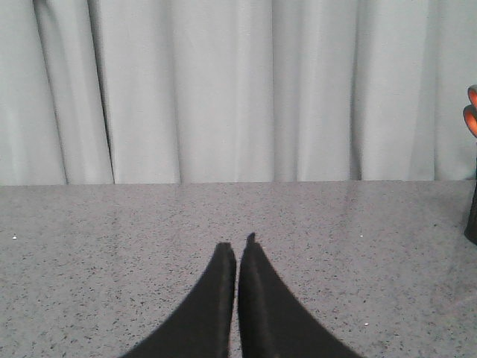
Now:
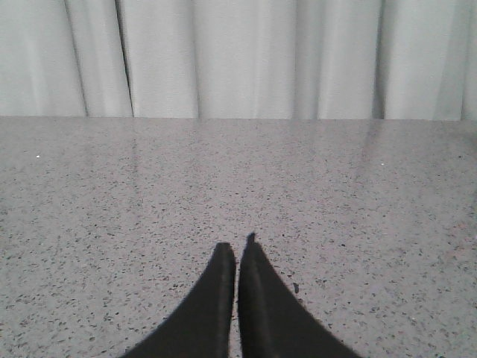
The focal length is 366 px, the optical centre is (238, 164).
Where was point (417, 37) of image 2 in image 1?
[387, 103]
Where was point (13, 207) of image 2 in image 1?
out of view
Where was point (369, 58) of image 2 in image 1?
[344, 122]
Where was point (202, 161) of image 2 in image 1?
[183, 237]
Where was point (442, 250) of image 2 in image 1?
[422, 342]
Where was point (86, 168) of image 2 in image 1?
[64, 251]
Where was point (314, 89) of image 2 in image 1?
[293, 152]
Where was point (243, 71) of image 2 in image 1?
[223, 137]
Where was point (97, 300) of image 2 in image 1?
out of view
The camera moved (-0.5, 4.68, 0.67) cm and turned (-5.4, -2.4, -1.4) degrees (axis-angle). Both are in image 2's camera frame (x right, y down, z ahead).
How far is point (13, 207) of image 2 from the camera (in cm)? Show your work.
Match in image 1: out of view, so can't triangulate
Estimated depth ≈ 32.7 cm
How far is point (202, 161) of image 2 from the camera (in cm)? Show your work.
Match in image 1: (183, 237)
Lens distortion: small
Corrected for the turn = (183, 237) rotated by (5.4, 2.4, 1.4) degrees = (198, 200)
Shift in y = 200 - 161 = 39 px
Pixels from centre = 200 - 164 = 36 px
Depth = (focal length × move down - pixels from centre × move ahead) / shift = (366 × 4.68 - 36 × 0.67) / 39 = (1712.88 - 24.12) / 39 = 1688.76 / 39 = 43.3 cm
